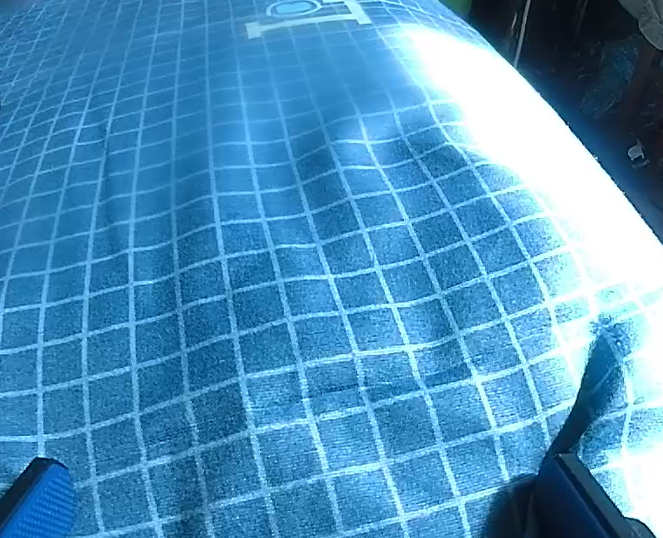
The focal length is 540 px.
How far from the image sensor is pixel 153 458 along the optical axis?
0.119 metres

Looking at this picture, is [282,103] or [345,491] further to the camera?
[282,103]

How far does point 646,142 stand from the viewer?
130.7 cm

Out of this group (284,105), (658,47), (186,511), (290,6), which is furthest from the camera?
(658,47)

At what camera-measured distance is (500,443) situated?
12.4cm

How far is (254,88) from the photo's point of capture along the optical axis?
0.224m

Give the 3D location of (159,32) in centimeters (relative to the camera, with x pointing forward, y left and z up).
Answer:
(26.6, 9.1, 13.1)

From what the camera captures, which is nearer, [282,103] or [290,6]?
[282,103]

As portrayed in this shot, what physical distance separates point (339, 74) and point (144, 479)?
18.9 cm

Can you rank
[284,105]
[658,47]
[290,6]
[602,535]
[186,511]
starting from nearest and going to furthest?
[602,535]
[186,511]
[284,105]
[290,6]
[658,47]

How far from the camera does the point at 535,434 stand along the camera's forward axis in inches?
4.93

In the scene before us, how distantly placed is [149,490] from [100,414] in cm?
2.5

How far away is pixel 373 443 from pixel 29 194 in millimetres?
153

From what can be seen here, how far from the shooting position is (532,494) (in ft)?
0.374

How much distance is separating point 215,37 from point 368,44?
0.259ft

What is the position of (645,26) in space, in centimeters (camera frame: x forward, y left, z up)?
(115.9, -83.0, 65.7)

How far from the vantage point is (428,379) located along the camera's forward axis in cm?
13.4

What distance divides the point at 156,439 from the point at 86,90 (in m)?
0.179

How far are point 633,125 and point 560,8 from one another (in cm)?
40.4

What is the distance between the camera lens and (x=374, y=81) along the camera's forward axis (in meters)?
0.232

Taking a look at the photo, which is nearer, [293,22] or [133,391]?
[133,391]

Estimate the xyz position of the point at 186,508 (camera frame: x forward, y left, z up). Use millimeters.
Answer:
(111, 32, -54)

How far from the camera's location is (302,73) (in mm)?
235
